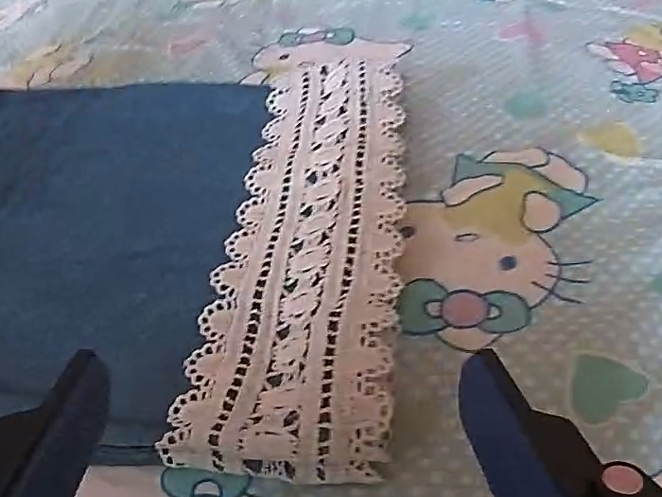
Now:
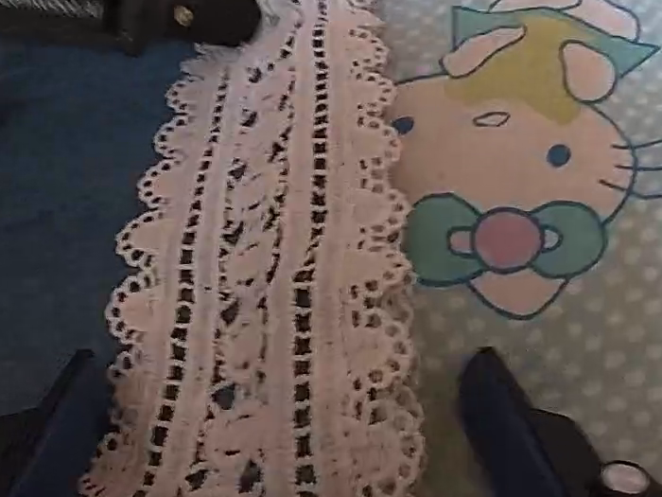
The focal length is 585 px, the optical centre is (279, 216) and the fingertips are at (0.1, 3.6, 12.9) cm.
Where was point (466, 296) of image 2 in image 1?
[432, 341]
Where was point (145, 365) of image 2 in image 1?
[222, 354]
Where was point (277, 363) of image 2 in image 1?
[313, 359]
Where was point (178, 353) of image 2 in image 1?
[247, 350]
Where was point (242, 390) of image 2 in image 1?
[287, 376]
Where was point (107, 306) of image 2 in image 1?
[199, 316]
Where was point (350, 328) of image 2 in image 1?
[358, 346]
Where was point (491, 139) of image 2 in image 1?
[464, 249]
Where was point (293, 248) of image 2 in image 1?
[329, 298]
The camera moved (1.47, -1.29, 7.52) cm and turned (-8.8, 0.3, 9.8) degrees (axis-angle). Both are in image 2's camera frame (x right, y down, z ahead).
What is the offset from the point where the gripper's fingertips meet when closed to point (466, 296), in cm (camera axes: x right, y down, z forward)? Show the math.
Match in image 1: (432, 341)
Lens distortion: small
With the camera's turn undone = (432, 341) rotated by (8.8, -0.3, -9.8) degrees = (437, 223)
Parallax in y = 223 − 296 = -73 px
Pixels from centre = 223 − 216 = 7 px
Depth = (focal length × move down − pixels from centre × move ahead) / parallax = (585 × (-1.29) − 7 × 7.52) / (-73) = (-754.65 − 52.64) / (-73) = -807.29 / (-73) = 11.1 cm
Right of the camera ≈ 3.7 cm
Down from the camera ≈ 1.6 cm
From the fingertips = (right, down, depth) − fingertips = (3.7, 1.6, 11.1) − (0.1, 3.6, 12.9) = (3.6, -2.0, -1.8) cm
Is that point where the fingertips would close? no
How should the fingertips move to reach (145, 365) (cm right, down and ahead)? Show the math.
Match in image 1: (222, 354)
Lens distortion: small
With the camera's turn undone = (222, 354) rotated by (8.8, -0.3, -9.8) degrees = (237, 270)
Parallax in y = 270 − 365 = -95 px
Pixels from centre = 270 − 216 = 54 px
Depth = (focal length × move down − pixels from centre × move ahead) / parallax = (585 × (-1.29) − 54 × 7.52) / (-95) = (-754.65 − 406.08) / (-95) = -1160.73 / (-95) = 12.2 cm
Right of the camera ≈ -2.9 cm
Down from the camera ≈ 3.3 cm
From the fingertips = (right, down, depth) − fingertips = (-2.9, 3.3, 12.2) − (0.1, 3.6, 12.9) = (-3.0, -0.3, -0.7) cm
Is that point where the fingertips would close? maybe
